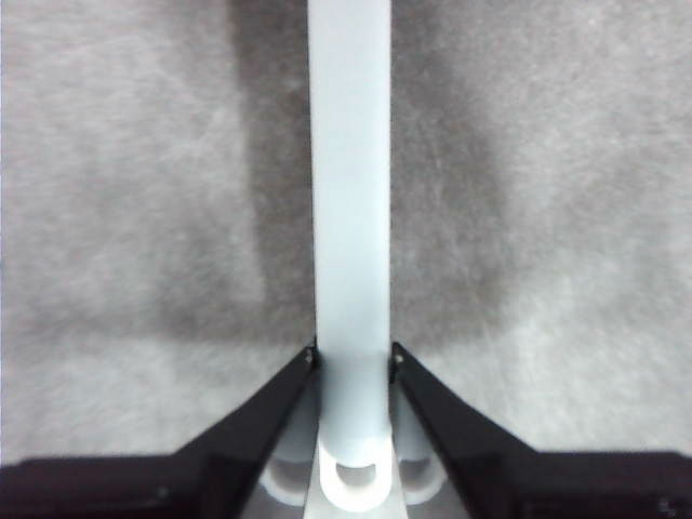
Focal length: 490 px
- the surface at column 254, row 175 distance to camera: 13.6 cm
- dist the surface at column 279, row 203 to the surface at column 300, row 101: 2.9 cm
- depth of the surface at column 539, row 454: 5.8 cm
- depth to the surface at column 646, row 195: 13.7 cm
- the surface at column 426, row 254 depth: 13.6 cm
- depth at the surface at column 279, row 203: 13.6 cm
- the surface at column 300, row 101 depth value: 13.5 cm
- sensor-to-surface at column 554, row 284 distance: 13.8 cm
